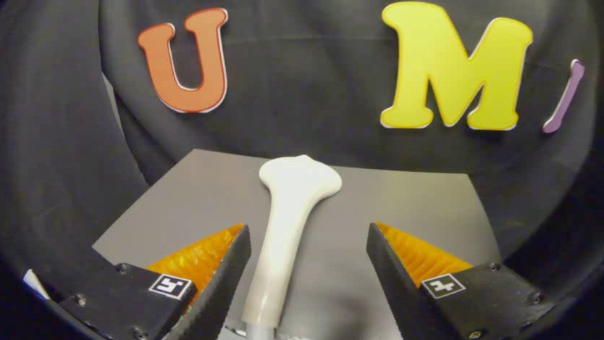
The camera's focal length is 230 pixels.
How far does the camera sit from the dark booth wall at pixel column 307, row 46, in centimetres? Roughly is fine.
40 centimetres
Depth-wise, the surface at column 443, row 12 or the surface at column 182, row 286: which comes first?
The surface at column 182, row 286
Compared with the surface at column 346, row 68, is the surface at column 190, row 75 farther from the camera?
Yes
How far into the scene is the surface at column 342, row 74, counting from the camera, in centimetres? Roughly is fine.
43 centimetres
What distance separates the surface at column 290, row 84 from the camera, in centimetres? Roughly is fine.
46 centimetres
